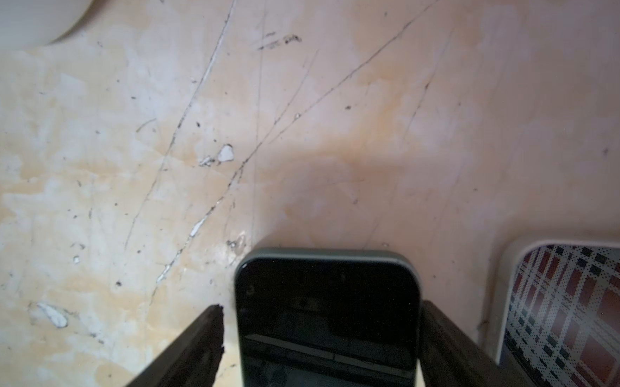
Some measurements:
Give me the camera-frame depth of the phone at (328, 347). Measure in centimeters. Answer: That's 9.5 centimeters.
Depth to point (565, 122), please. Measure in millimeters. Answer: About 80 millimeters.
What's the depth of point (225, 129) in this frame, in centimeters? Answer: The camera is 9.5 centimeters from point (225, 129).
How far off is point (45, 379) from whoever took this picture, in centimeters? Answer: Depth: 12.7 centimeters.
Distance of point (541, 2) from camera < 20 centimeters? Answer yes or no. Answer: yes
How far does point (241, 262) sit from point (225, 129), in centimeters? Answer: Around 5.0 centimeters.
